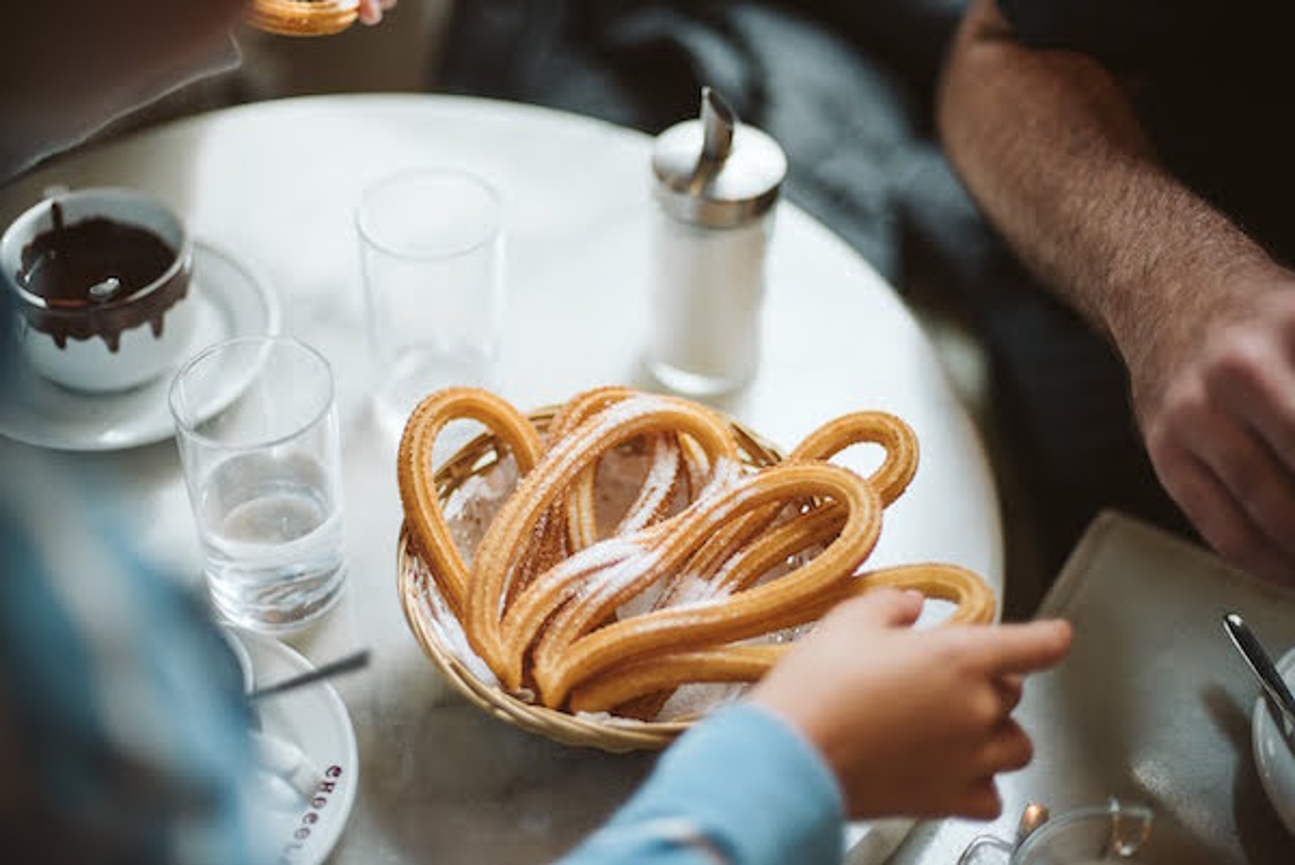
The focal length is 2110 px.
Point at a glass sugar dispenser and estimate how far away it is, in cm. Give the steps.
Position in the image: (711, 249)
Edge pixels: (698, 395), (721, 100)
Size in the image = sqrt((721 - 698)^2 + (395 - 100)^2) = 296 px
Real size ≈ 15.2 cm
Depth = focal length * real size / size in the image = 2110 * 15.2 / 296 = 108.4 cm
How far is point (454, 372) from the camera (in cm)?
111.9
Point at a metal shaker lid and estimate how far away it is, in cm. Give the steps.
Position in the image: (717, 169)
Edge pixels: (652, 152), (780, 184)
Size in the image = sqrt((780 - 652)^2 + (184 - 152)^2) = 132 px
Real size ≈ 6.6 cm
Depth = focal length * real size / size in the image = 2110 * 6.6 / 132 = 105.5 cm
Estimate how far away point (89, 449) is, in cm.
104.2
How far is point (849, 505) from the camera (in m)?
0.92
